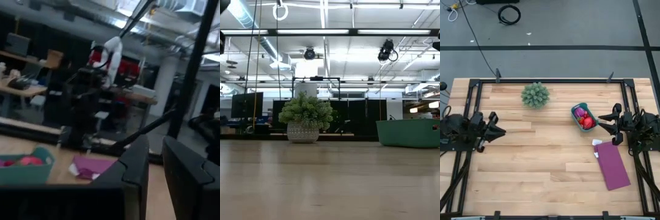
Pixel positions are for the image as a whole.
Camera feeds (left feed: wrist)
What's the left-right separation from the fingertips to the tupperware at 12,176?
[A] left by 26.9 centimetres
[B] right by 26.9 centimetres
[A] left by 26.9 centimetres
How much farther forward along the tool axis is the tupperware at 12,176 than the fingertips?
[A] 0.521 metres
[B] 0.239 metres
[B] 0.239 metres
